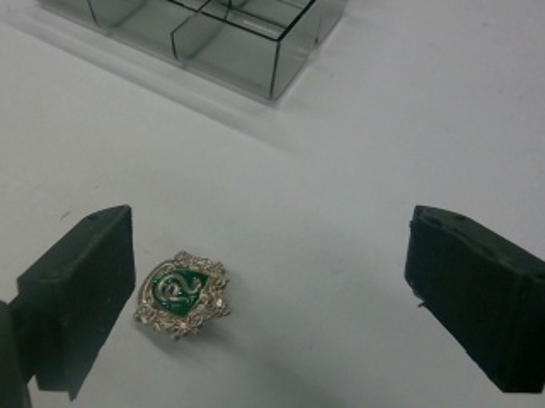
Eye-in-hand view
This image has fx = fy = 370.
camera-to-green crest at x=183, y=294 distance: 0.138 m
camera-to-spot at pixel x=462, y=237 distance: 0.082 m
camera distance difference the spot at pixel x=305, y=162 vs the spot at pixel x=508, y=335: 0.119 m
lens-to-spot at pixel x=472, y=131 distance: 0.216 m
